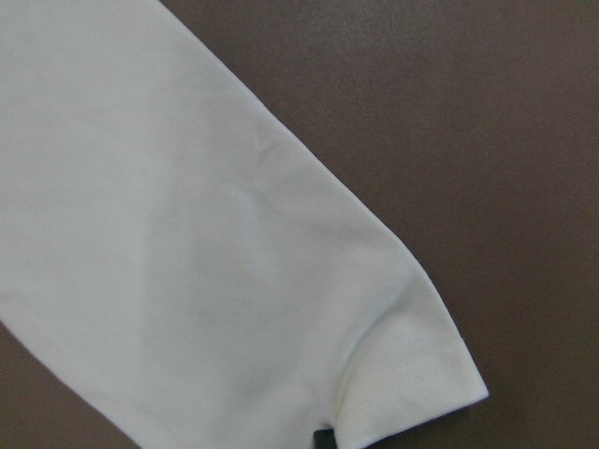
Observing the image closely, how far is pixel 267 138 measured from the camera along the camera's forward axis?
165mm

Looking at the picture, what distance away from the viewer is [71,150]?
0.556 ft

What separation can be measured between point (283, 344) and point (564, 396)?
105 mm

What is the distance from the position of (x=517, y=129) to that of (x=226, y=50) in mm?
115

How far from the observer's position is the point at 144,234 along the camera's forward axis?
16.7cm

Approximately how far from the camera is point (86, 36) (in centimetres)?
17.0

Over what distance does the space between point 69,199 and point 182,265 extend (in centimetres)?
5.1

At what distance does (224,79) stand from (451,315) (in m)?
0.124

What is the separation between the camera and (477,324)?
6.31 inches

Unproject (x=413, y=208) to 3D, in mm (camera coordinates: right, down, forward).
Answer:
(42, -6, 163)

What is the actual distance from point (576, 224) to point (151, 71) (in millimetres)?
172

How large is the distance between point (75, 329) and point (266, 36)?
135 millimetres

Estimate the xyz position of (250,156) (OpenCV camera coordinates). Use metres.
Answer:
(-0.019, -0.025, 0.165)

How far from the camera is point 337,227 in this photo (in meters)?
0.162

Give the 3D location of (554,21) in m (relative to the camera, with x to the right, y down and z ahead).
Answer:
(0.096, -0.076, 0.163)

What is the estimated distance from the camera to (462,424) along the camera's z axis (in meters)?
0.159

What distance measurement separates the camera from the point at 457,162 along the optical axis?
163mm

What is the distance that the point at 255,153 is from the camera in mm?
165
